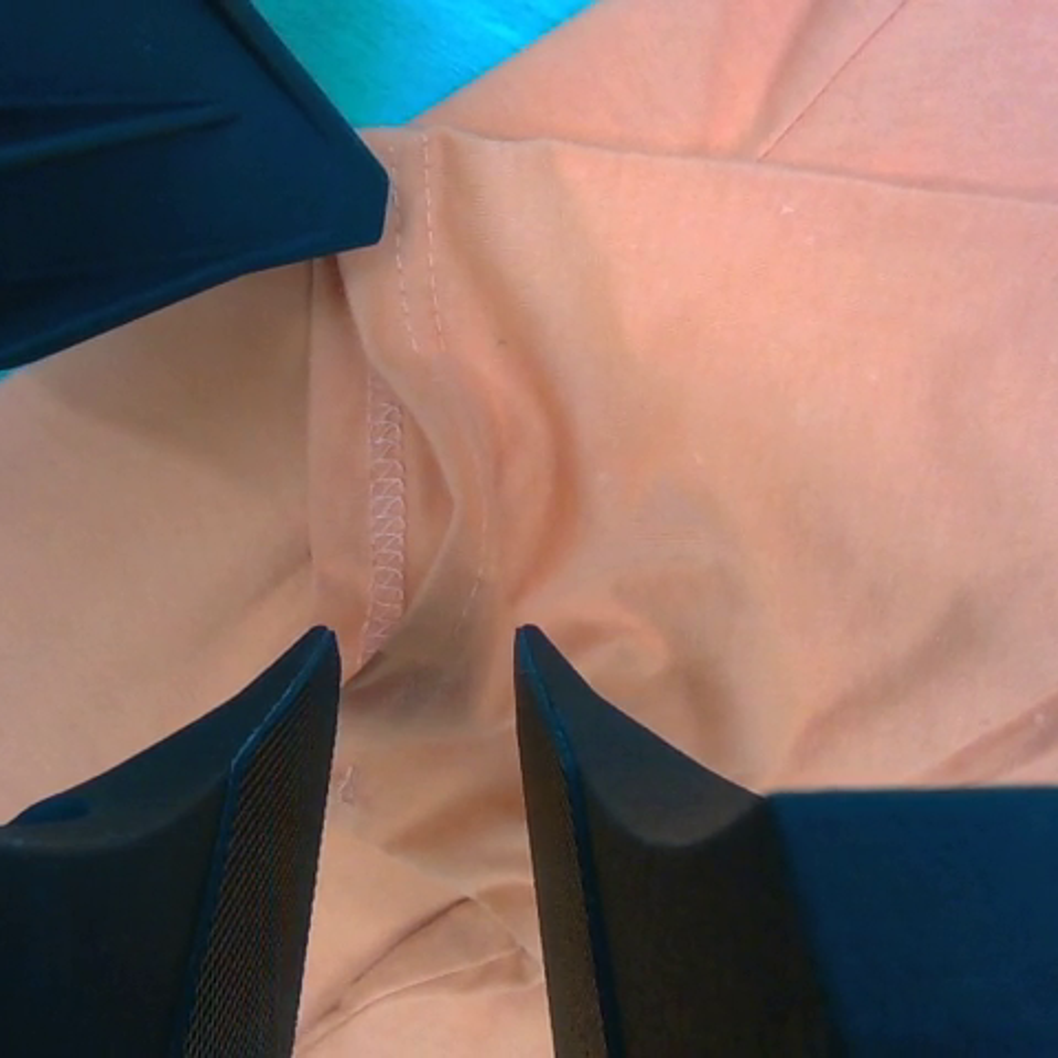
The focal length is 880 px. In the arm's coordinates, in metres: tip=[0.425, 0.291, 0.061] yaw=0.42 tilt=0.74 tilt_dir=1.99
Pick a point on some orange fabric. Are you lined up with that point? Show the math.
Orange fabric: at (730, 369)
Going straight down, the gripper lands at: (428, 614)
Gap right in the image: about 0.059 m
Gap up in the image: about 0.047 m
Image right, in the arm's axes = (cos(yaw), sin(yaw)) = (cos(0.42), sin(0.42)) = (0.913, 0.408)
Image up, in the arm's axes = (-sin(yaw), cos(yaw)) = (-0.408, 0.913)
Move = gap right * image right + gap up * image up = 0.059 * (0.913, 0.408) + 0.047 * (-0.408, 0.913) = (0.035, 0.067) m
New position = tip + move = (0.425, 0.291) + (0.035, 0.067) = (0.460, 0.358) m
Length of the move = sqrt(0.035^2 + 0.067^2) = 0.076 m
Lined up (within 0.02 m)? 0.076 >= 0.02, so no
